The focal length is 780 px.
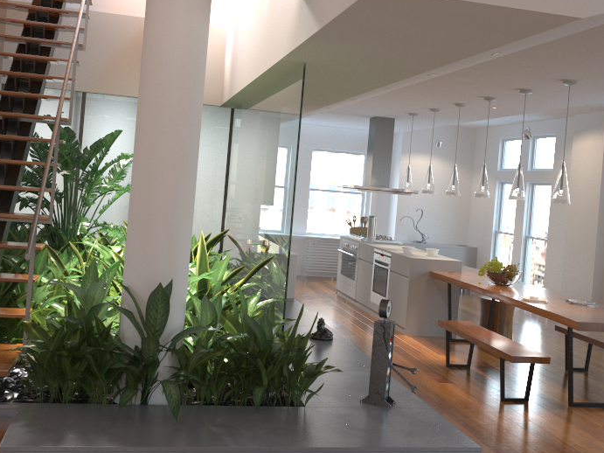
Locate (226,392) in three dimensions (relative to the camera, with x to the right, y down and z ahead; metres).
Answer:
(-0.41, 0.91, 4.33)

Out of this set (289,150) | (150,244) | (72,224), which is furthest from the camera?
(72,224)

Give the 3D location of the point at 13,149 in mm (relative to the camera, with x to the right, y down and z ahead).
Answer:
(-2003, -533, 5418)

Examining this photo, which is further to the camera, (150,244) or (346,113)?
(346,113)

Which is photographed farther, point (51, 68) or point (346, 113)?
point (346, 113)

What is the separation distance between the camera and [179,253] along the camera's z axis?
393 centimetres

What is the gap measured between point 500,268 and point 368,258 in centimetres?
261

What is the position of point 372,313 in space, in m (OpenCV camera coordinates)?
(0.87, 1.06, 9.52)

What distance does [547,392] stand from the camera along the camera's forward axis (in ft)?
20.8

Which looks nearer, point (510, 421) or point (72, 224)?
point (510, 421)

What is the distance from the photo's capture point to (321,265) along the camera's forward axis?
513 inches

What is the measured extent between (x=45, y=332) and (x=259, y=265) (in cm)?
151

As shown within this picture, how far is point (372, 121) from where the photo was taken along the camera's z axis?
10560 millimetres

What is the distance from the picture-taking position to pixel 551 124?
10634 millimetres

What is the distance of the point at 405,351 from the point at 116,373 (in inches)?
166

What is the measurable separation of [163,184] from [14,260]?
1.84m

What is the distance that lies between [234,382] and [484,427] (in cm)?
206

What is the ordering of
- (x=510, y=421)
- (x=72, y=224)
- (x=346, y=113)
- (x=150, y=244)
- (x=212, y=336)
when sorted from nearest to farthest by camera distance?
(x=150, y=244) < (x=212, y=336) < (x=510, y=421) < (x=72, y=224) < (x=346, y=113)

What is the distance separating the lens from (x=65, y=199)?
6.86 m

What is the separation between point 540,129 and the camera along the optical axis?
35.8 ft

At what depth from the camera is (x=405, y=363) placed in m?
6.98

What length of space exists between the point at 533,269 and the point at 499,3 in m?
8.61

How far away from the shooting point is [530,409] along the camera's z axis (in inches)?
227
